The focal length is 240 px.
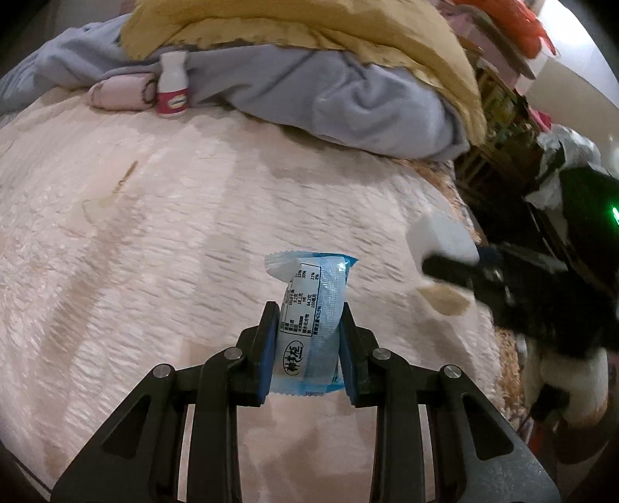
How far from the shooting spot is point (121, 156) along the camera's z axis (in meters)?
0.210

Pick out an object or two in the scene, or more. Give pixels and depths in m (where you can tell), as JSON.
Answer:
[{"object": "pink roll", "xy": [118, 92]}, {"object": "red label", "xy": [173, 103], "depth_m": 0.267}, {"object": "pink bedspread", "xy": [155, 240], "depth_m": 0.173}, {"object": "blue snack wrapper", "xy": [312, 321], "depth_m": 0.102}, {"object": "clear wrapper", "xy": [112, 194]}]

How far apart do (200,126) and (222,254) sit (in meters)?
0.197

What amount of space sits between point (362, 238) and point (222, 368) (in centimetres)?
19.6

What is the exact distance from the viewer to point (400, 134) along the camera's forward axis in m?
0.265

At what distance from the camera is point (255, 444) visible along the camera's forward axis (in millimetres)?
110

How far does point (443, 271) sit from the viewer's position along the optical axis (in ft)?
0.462

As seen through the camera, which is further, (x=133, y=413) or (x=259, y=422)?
(x=259, y=422)

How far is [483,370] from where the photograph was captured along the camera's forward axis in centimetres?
17.4

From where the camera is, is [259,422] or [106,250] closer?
[259,422]

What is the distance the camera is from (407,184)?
1.008 ft

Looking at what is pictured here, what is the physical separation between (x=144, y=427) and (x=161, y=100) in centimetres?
39.3

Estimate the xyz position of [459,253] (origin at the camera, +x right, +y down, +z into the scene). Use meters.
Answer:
(0.106, 0.001, 0.142)

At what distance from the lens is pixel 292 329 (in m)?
0.102

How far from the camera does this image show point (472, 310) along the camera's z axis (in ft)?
0.706

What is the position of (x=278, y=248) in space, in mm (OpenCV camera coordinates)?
(-24, -4, 210)

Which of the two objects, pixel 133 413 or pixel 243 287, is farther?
pixel 243 287
